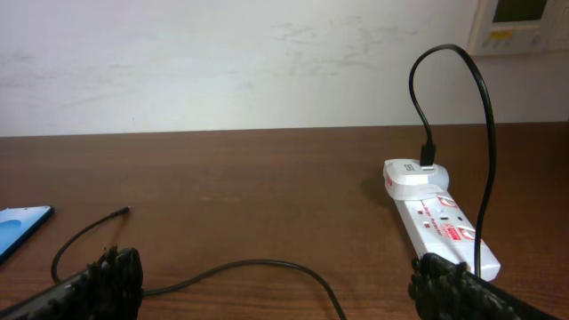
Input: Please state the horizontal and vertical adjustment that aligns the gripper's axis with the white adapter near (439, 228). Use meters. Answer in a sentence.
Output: The sideways and vertical offset from the gripper's axis to the white adapter near (439, 228) is 0.169 m right and 0.125 m down.
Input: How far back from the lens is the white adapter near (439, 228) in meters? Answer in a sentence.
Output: The camera is 0.309 m from the white adapter near (439, 228).
